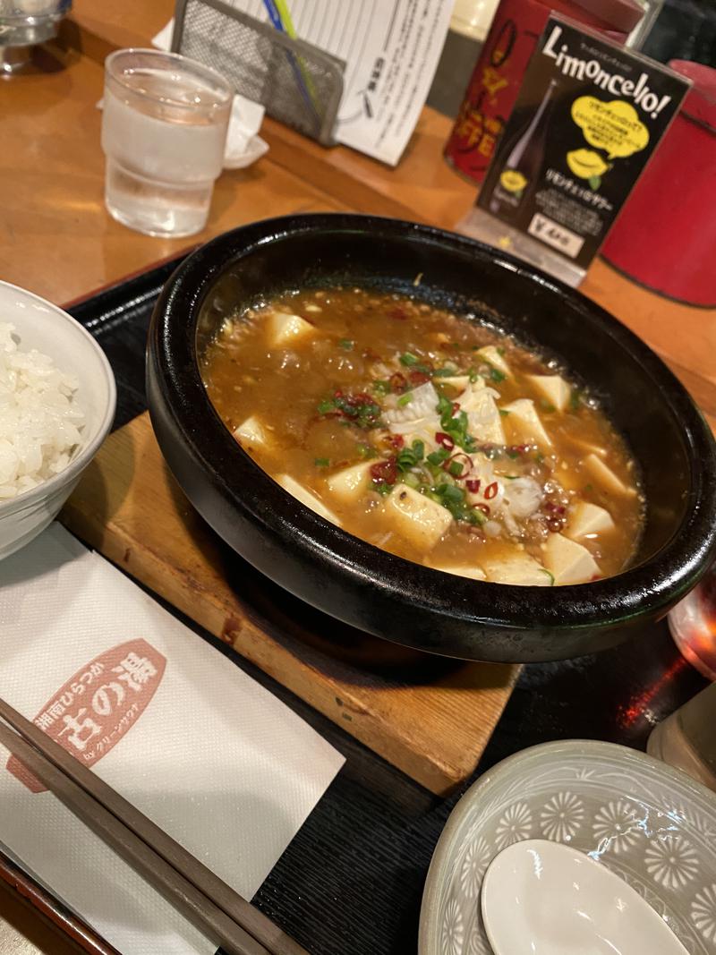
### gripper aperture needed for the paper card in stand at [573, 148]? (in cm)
9.0 centimeters.

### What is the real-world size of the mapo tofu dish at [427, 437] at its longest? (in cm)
17.3 centimeters.

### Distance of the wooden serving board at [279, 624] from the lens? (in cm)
37.4 centimeters.

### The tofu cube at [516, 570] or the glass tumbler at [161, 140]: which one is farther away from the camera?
The glass tumbler.

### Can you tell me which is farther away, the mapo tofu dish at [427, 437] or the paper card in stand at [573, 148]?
The paper card in stand.

